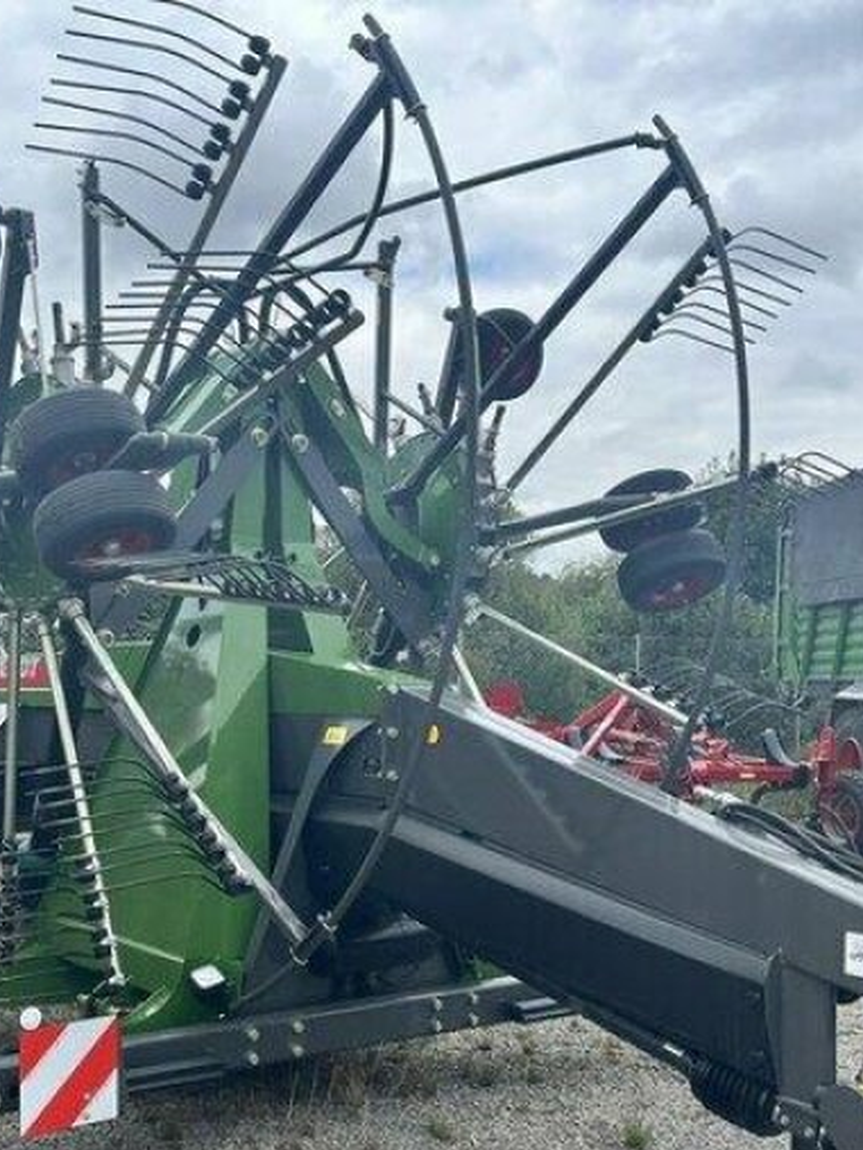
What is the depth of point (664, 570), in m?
4.629
